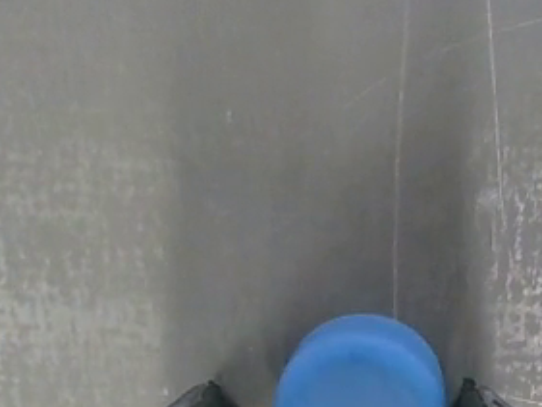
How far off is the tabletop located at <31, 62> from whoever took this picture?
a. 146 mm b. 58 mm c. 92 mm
a. 146 mm

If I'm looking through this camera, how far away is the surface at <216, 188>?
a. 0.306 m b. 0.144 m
b. 0.144 m

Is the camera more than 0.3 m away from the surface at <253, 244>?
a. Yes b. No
b. No

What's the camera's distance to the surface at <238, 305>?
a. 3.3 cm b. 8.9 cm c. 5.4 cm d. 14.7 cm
d. 14.7 cm

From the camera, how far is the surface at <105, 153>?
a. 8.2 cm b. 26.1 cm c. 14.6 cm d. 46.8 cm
c. 14.6 cm

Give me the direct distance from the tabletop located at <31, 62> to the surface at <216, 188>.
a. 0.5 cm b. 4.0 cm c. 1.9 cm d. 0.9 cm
b. 4.0 cm

